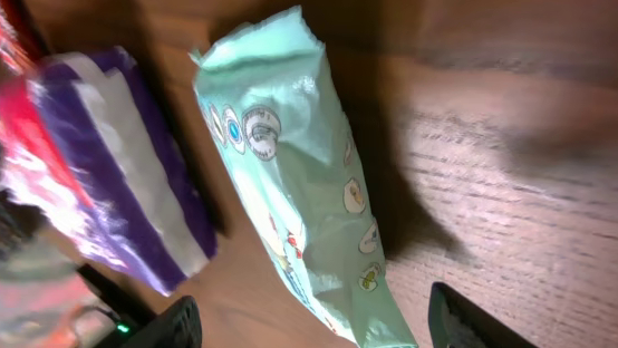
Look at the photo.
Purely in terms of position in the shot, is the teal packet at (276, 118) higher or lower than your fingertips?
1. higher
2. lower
1
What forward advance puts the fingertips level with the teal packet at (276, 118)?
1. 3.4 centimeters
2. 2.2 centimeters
2
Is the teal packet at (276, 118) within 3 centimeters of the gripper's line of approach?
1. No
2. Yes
1
